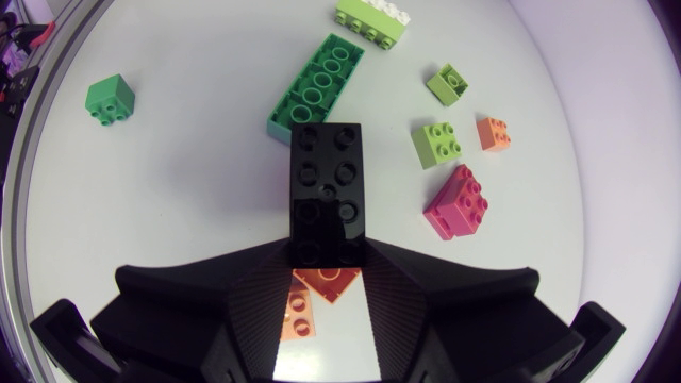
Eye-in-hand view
depth of the black duplo brick at x=326, y=175
Measure in mm. About 106 millimeters
Give your best guess for how wide the black duplo brick at x=326, y=175 is. Measure in mm. About 32 millimeters
Along whichever side is longest, how long is the black duplo brick at x=326, y=175? Measure in mm. About 65 millimeters
